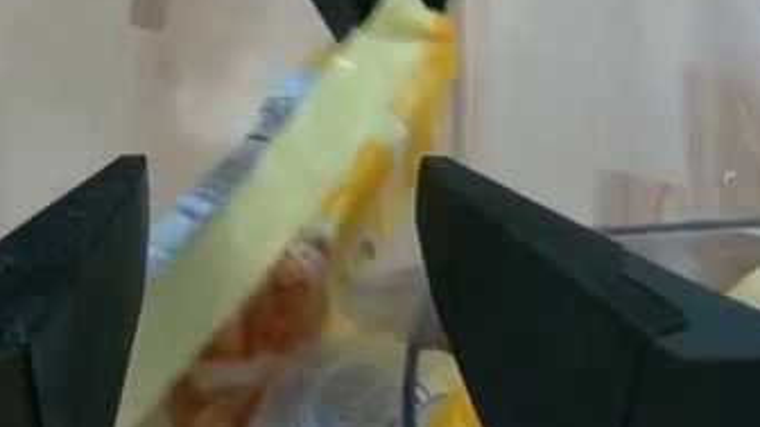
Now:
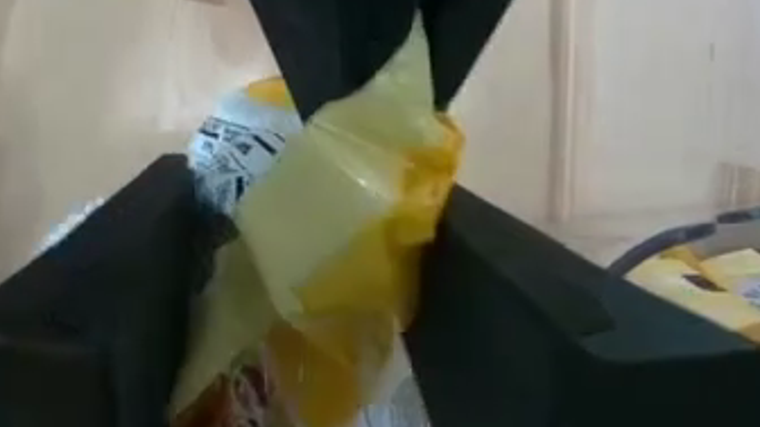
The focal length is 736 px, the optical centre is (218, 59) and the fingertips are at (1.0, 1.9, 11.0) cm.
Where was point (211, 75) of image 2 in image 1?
[153, 89]
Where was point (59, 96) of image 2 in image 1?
[20, 105]
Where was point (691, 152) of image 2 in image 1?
[576, 161]
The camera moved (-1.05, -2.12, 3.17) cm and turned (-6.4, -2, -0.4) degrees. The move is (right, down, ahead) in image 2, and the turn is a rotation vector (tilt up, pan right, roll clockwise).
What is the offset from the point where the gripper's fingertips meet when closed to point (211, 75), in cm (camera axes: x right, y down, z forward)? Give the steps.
In image 1: (153, 89)
Lens distortion: small
Corrected for the turn = (153, 89) rotated by (6.4, 2, 0.4) degrees = (179, 6)
Parallax in y = 6 - 75 = -69 px
Pixels from centre = 6 - 59 = -53 px
Depth = (focal length * move down - pixels from centre * move ahead) / parallax = (736 * (-2.12) - (-53) * 3.17) / (-69) = (-1560.32 - (-168.01)) / (-69) = -1392.31 / (-69) = 20.2 cm
Right of the camera = (x - centre x) * depth / focal length = (211 - 218) * 20.2 / 736 = -0.2 cm
Down from the camera = (y - centre y) * depth / focal length = (75 - 59) * 20.2 / 736 = 0.4 cm
Offset = (right, down, depth) - fingertips = (-0.2, 0.4, 20.2) - (1.0, 1.9, 11.0) = (-1.2, -1.5, 9.2) cm
Between the fingers? no
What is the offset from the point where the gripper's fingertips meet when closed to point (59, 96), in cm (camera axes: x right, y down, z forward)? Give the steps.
In image 1: (20, 105)
Lens distortion: small
Corrected for the turn = (20, 105) rotated by (6.4, 2, 0.4) degrees = (47, 21)
Parallax in y = 21 - 96 = -75 px
Pixels from centre = 21 - 59 = -38 px
Depth = (focal length * move down - pixels from centre * move ahead) / parallax = (736 * (-2.12) - (-38) * 3.17) / (-75) = (-1560.32 - (-120.46)) / (-75) = -1439.86 / (-75) = 19.2 cm
Right of the camera = (x - centre x) * depth / focal length = (59 - 218) * 19.2 / 736 = -4.1 cm
Down from the camera = (y - centre y) * depth / focal length = (96 - 59) * 19.2 / 736 = 1.0 cm
Offset = (right, down, depth) - fingertips = (-4.1, 1.0, 19.2) - (1.0, 1.9, 11.0) = (-5.1, -0.9, 8.2) cm
Between the fingers? no
